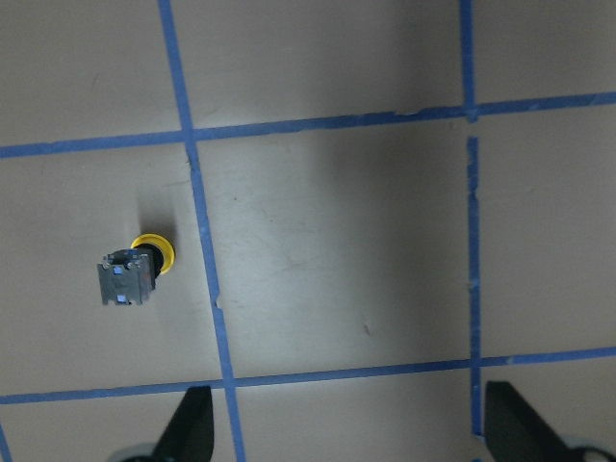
Prompt: Checking: how far is pixel (440, 296) from my camera right now?
Response: Roughly 16.6 inches

Prompt: Checking: how far is pixel (382, 85) from my camera right now?
Response: Roughly 14.7 inches

Prompt: Checking: how far is pixel (202, 37) from my camera right now?
Response: Roughly 14.4 inches

Prompt: Checking: how far is pixel (85, 307) from my camera right now?
Response: Roughly 16.6 inches

Prompt: Checking: how far is pixel (338, 141) from my camera right now?
Response: Roughly 15.2 inches

Prompt: Checking: how far is pixel (268, 144) from my camera right now?
Response: Roughly 15.2 inches

Prompt: Range to pixel (432, 404)?
Response: Roughly 17.7 inches

Prompt: Straight-line distance, pixel (268, 144) to pixel (432, 404)?
Response: Roughly 11.9 inches

